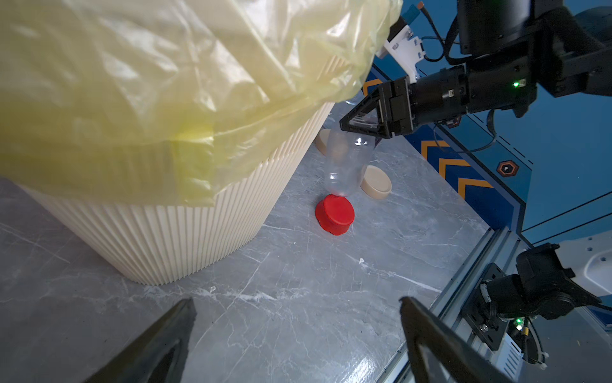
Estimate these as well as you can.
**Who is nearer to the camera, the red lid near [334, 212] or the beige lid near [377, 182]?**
the red lid

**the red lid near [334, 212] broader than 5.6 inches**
no

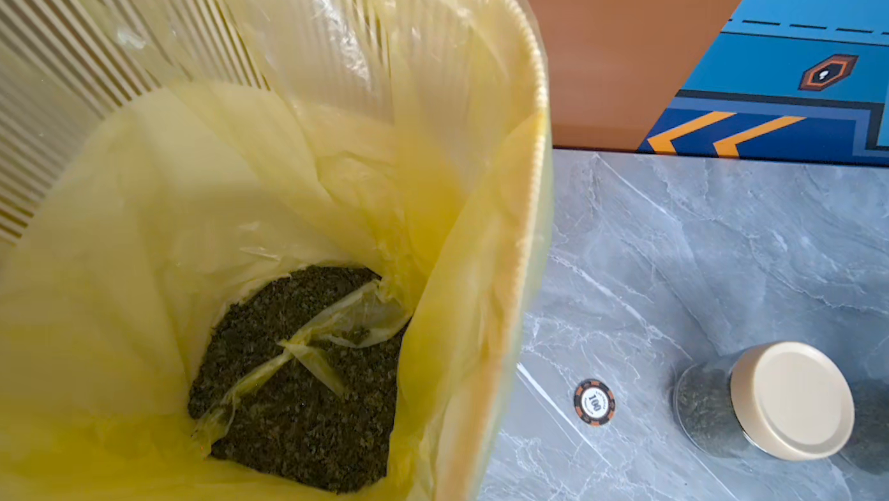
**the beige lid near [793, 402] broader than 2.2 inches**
yes

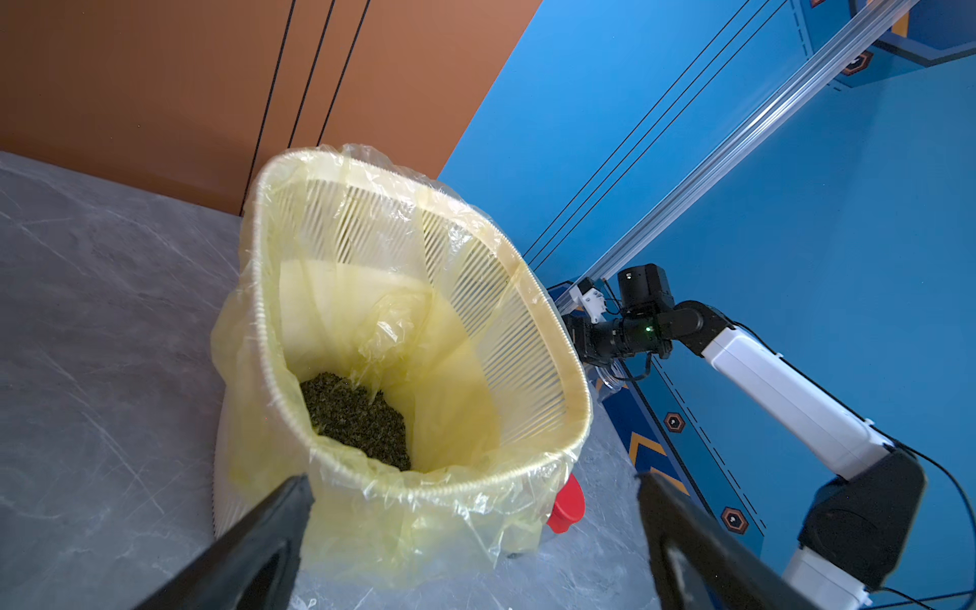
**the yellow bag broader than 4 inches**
yes

